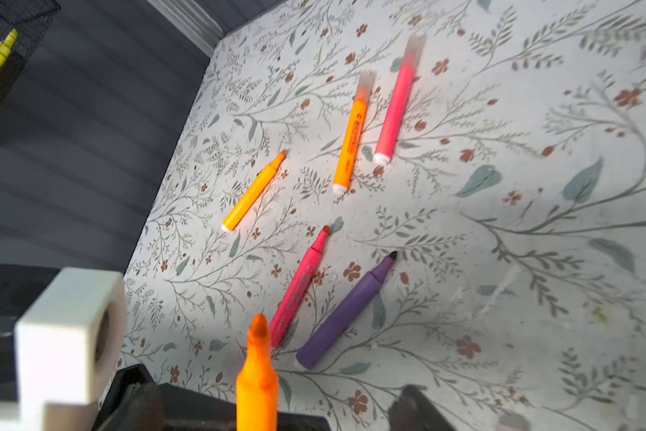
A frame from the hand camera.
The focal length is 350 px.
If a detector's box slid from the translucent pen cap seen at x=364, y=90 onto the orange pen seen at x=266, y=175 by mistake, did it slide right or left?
left
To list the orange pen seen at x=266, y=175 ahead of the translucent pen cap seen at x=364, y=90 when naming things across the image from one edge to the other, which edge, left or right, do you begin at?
left
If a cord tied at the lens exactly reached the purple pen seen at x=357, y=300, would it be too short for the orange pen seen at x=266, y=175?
yes
